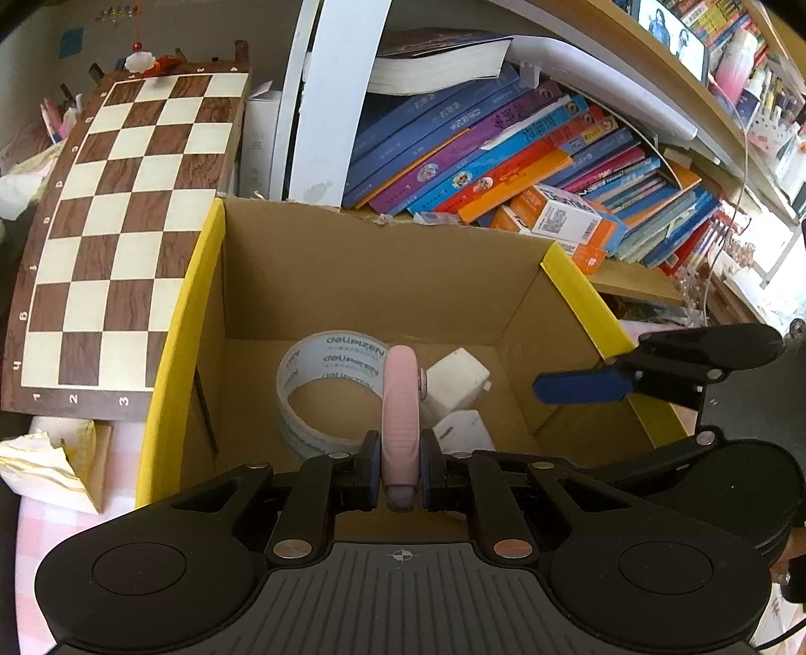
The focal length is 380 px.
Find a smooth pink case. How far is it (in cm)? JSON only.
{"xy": [401, 403], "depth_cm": 15.1}
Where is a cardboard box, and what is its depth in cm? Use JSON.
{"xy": [362, 271], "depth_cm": 24.2}
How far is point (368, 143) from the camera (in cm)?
31.2
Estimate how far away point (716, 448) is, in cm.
8.8
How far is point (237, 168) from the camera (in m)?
0.276
